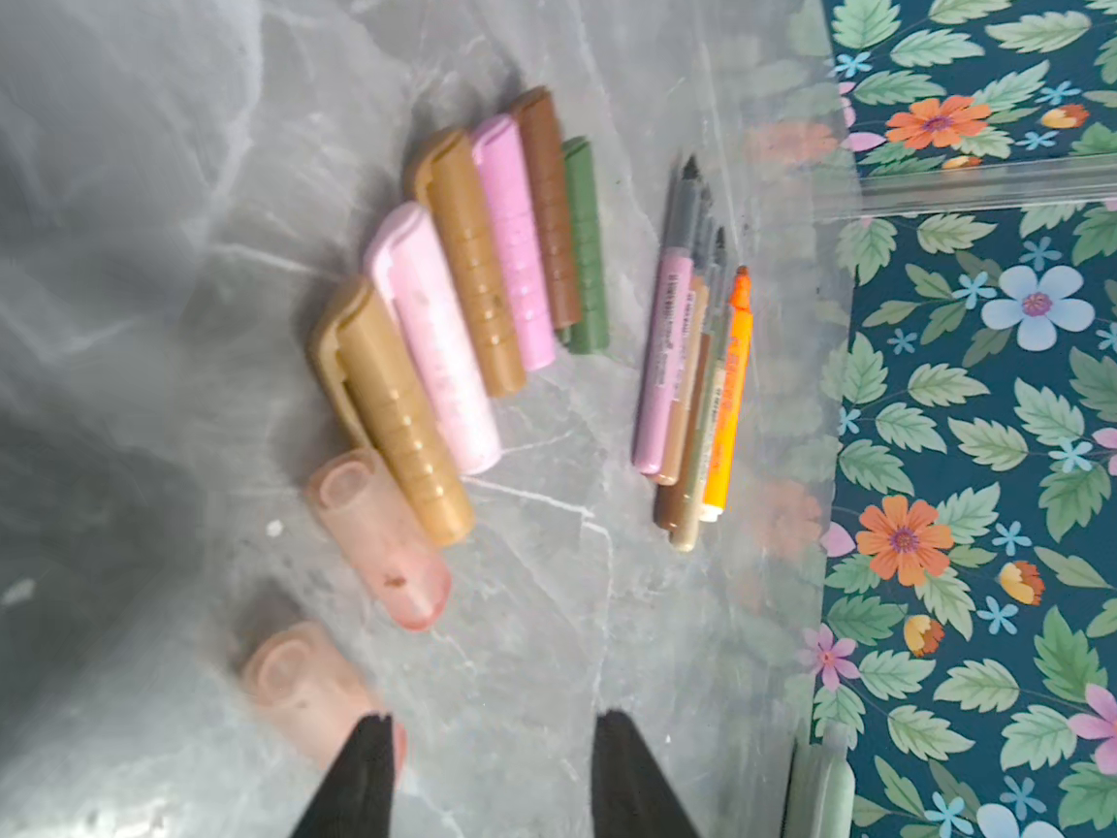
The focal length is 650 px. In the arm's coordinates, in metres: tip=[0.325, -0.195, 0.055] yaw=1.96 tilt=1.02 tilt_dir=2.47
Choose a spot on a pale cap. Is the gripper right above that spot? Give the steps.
Pale cap: pixel (300, 673)
Going straight down, the gripper lands at: (318, 685)
Offset right in the picture ≈ -0.003 m
Offset up in the picture ≈ 0.002 m
Picture right, in the arm's axes = (cos(yaw), sin(yaw)) = (cos(1.96), sin(1.96)) = (-0.379, 0.925)
Picture up, in the arm's axes = (-sin(yaw), cos(yaw)) = (-0.925, -0.379)
Move = offset right × picture right + offset up × picture up = -0.003 × (-0.379, 0.925) + 0.002 × (-0.925, -0.379) = (-0.001, -0.004) m
New position = tip + move = (0.325, -0.195) + (-0.001, -0.004) = (0.324, -0.199) m
Length of the move = √((-0.001)² + (-0.004)²) = 0.004 m
Lined up (within 0.02 m)? 0.004 < 0.02, so yes
